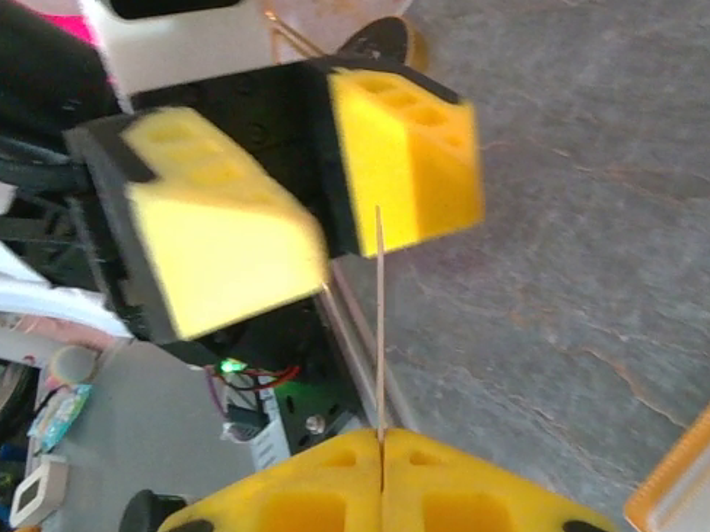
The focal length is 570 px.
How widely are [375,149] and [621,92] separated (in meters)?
0.249

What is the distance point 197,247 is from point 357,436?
1.98 inches

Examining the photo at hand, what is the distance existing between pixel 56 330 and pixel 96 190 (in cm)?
71.1

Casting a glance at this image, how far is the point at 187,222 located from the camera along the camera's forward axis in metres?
0.112

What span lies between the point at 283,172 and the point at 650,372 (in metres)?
0.198

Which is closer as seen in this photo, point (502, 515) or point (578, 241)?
point (502, 515)

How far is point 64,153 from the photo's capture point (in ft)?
0.721

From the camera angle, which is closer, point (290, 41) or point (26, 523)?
point (290, 41)

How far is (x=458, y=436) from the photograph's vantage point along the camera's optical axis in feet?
1.087

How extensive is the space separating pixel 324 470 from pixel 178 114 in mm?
99

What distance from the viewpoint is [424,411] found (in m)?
0.356

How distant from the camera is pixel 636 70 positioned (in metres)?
0.331

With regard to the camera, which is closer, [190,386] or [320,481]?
[320,481]

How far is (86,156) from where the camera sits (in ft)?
0.455

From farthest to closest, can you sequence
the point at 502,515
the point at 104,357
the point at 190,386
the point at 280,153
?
the point at 104,357 > the point at 190,386 > the point at 280,153 > the point at 502,515

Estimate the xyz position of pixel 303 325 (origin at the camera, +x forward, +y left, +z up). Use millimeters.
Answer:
(446, 39, -46)

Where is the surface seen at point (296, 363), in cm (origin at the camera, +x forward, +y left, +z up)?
(45.0, 4.5, -7.5)

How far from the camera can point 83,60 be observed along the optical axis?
218 mm

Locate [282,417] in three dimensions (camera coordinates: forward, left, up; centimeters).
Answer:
(45.0, 5.6, -11.7)

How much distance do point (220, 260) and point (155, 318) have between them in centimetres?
3.4

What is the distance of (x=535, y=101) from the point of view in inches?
15.11

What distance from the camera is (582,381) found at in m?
0.287

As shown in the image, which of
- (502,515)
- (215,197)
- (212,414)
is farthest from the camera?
(212,414)
